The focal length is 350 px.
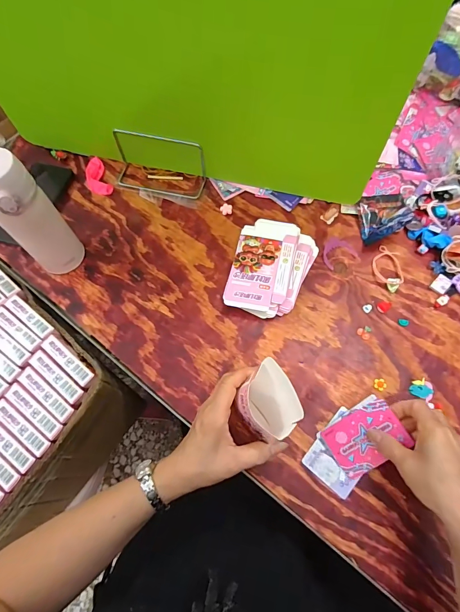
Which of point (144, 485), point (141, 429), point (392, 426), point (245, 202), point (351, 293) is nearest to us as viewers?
point (144, 485)

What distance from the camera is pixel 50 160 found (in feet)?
2.059

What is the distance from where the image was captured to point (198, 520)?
1.539ft

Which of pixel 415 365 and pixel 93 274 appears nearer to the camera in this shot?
pixel 415 365

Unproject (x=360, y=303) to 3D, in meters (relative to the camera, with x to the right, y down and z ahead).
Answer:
(0.190, -0.004, 0.510)

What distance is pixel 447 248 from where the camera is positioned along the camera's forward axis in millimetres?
529

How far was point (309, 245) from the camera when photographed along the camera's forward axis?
21.35 inches

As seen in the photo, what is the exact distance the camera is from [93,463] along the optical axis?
547 millimetres

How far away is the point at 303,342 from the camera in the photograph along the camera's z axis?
1.612 feet

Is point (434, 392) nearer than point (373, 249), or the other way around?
point (434, 392)

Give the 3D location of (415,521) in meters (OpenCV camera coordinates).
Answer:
(0.213, 0.247, 0.401)

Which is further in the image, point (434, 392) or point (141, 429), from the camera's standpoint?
point (141, 429)

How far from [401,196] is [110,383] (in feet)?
1.756

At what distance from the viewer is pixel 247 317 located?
50.3cm

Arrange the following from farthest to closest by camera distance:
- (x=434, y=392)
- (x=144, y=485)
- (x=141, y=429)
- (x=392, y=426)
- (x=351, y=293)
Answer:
(x=141, y=429) > (x=351, y=293) > (x=434, y=392) > (x=392, y=426) > (x=144, y=485)

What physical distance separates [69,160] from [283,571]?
2.360 ft

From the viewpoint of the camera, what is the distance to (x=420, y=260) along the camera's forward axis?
53.7cm

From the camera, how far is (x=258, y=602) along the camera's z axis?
1.391 ft

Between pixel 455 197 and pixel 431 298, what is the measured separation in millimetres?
181

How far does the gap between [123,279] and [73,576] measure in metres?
0.361

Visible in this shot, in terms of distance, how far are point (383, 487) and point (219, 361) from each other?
0.819 ft

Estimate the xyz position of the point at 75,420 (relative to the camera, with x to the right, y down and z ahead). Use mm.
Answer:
(-199, 148, 451)

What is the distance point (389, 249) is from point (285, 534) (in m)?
0.437
